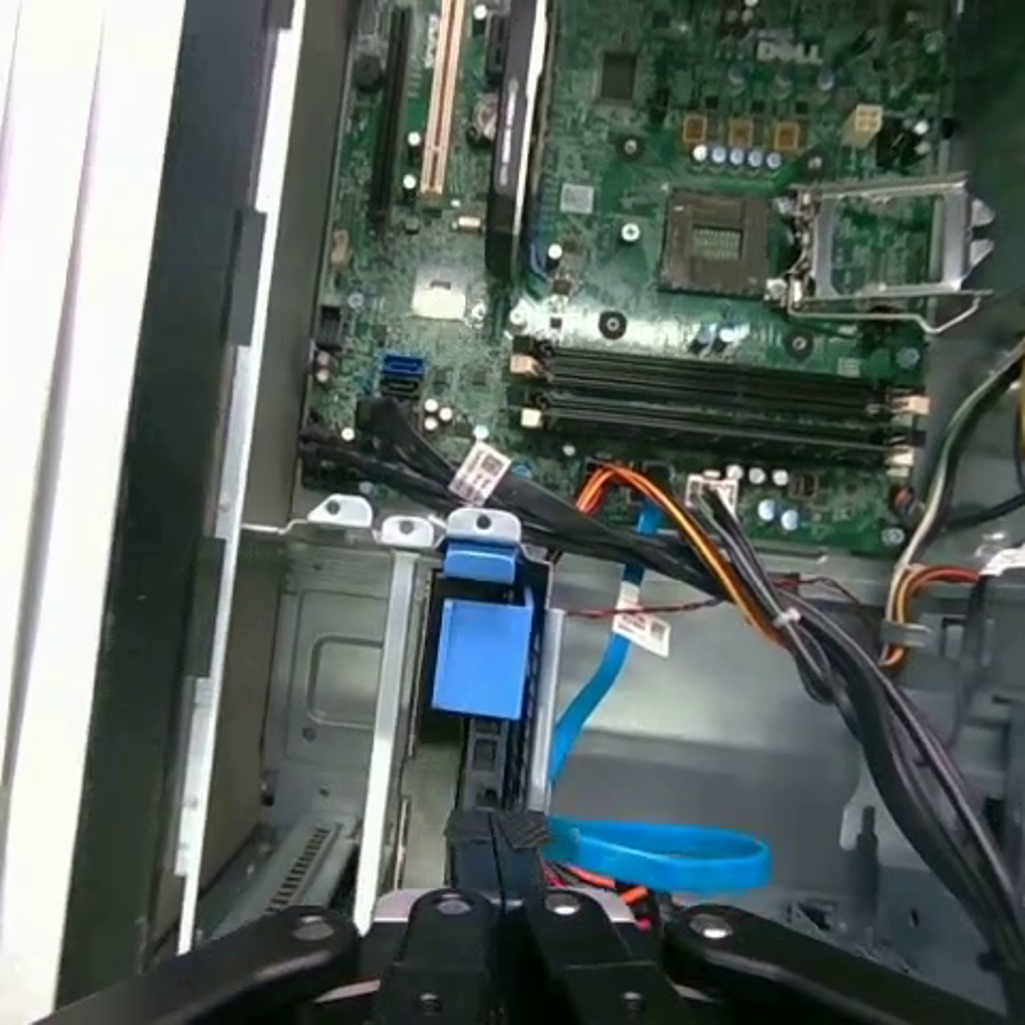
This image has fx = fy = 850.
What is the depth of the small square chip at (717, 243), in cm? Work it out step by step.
Physical span ≈ 4.2 cm
Edges: (664, 239), (768, 248)
Apparent span = √((768 - 664)² + (248 - 239)²) = 104 px
Depth = focal length · physical span / apparent span = 850 · 4.2 / 104 = 34.3 cm
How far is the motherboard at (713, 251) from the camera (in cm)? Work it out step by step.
Physical span ≈ 24.7 cm
Edges: (333, 200), (962, 286)
Apparent span = √((962 - 333)² + (286 - 200)²) = 635 px
Depth = focal length · physical span / apparent span = 850 · 24.7 / 635 = 33.1 cm
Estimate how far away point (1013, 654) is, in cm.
26.1
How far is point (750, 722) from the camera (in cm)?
35.1
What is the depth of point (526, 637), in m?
0.200
